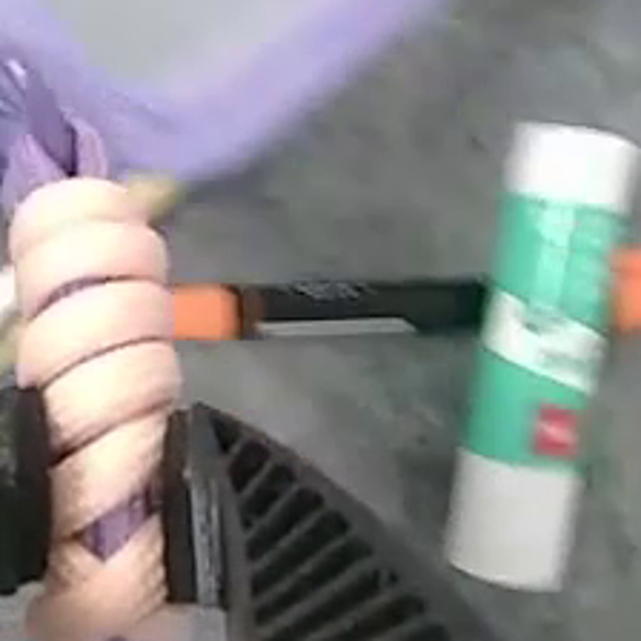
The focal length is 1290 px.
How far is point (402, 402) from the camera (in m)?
0.252
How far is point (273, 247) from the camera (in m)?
0.255
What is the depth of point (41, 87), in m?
0.160
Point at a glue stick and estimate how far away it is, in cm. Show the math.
Location: (565, 170)
Opposite edges: (501, 582), (577, 131)
Size in the image = √((577 - 501)² + (582 - 131)²) = 457 px
Physical size ≈ 8.2 cm
Distance = focal length · physical size / size in the image = 1290 · 8.2 / 457 = 23.1 cm
